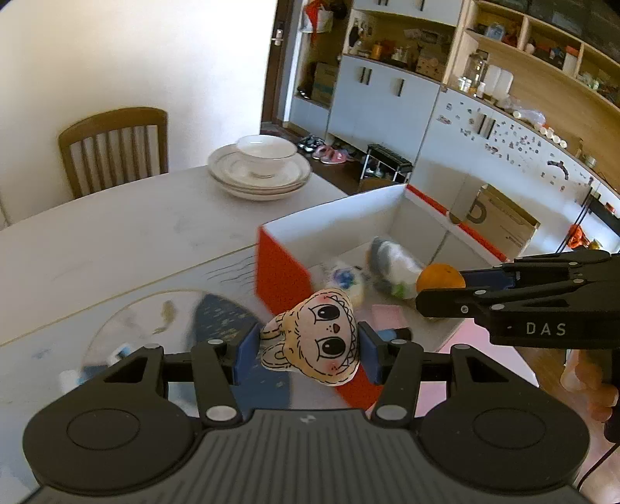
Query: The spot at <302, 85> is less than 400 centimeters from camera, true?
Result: Yes.
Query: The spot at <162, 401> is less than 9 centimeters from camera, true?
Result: Yes.
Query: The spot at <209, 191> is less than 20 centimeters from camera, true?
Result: No.
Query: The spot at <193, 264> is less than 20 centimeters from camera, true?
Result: No.
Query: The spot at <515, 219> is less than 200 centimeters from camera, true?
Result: Yes.
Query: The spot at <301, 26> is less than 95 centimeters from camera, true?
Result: No.
